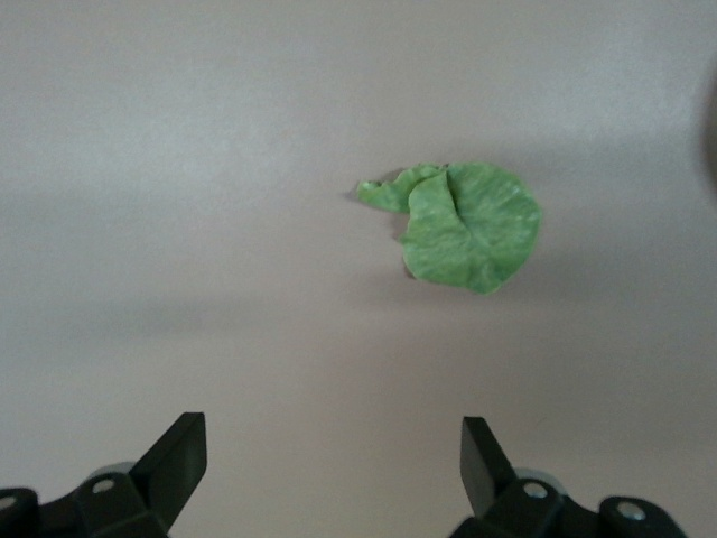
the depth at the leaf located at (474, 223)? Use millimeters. 348 millimeters
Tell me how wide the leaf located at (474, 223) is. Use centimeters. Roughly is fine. 11 centimeters
